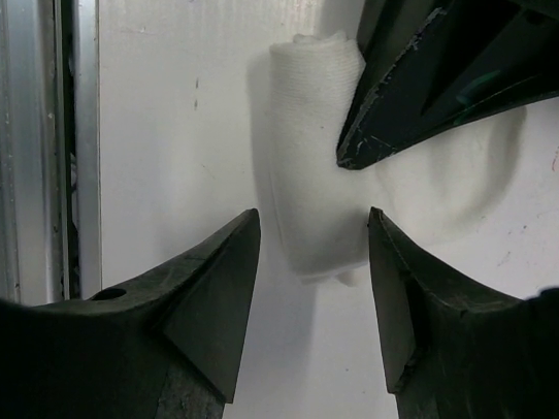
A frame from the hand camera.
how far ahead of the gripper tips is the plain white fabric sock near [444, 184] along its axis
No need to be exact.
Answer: About 0.04 m.
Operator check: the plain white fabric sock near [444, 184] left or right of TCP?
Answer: Right.
